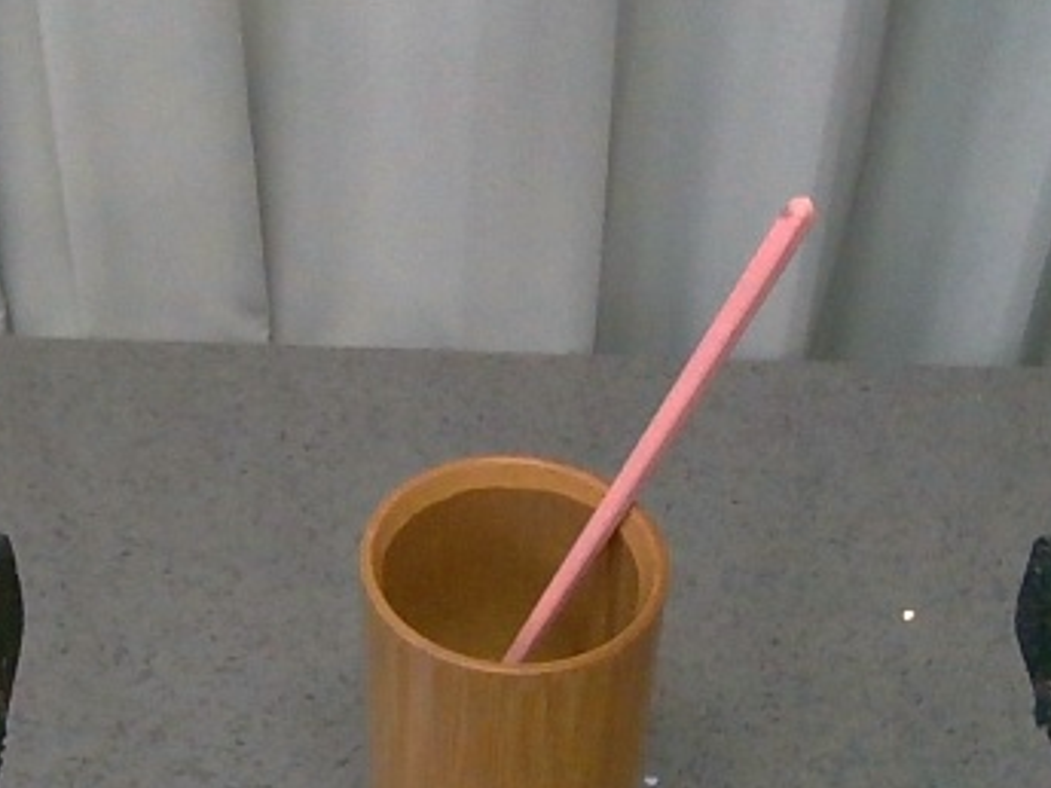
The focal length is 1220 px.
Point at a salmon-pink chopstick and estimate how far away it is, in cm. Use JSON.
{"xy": [798, 212], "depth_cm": 30.4}
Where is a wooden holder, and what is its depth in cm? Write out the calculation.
Pixel: (505, 768)
Endpoints: (371, 714), (646, 714)
Apparent span = 646 − 371 = 275 px
Physical span ≈ 7.1 cm
Depth = focal length × physical span ÷ apparent span = 1220 × 7.1 ÷ 275 = 31.5 cm
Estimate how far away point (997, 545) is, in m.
0.501
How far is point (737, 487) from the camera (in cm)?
53.4
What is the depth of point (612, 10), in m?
0.545
